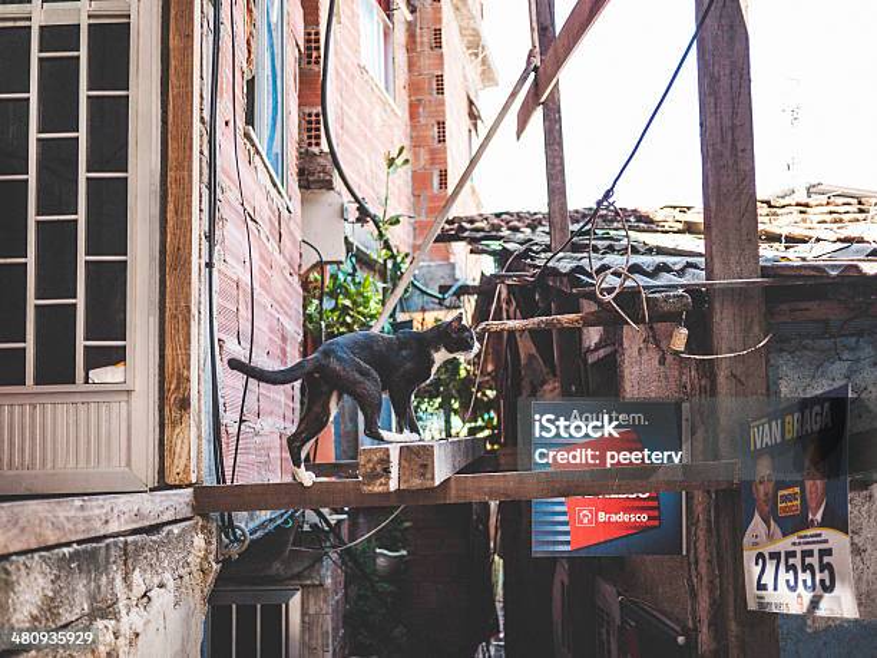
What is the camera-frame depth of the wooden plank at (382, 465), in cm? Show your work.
Opposite edges: (379, 445), (379, 493)
Actual span across the line of sight: about 18.2 cm
Span in the image = 493 - 445 = 48 px
Focal length: about 1060 px
Distance from the camera = focal length * actual span / span in the image = 1060 * 18.2 / 48 = 401.9 cm
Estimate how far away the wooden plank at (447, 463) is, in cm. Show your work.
Opposite edges: (398, 460), (485, 451)
Actual span across the line of sight: about 33.8 cm
Span in the image = sqrt((485 - 398)^2 + (460 - 451)^2) = 87 px
Distance from the camera = focal length * actual span / span in the image = 1060 * 33.8 / 87 = 411.8 cm
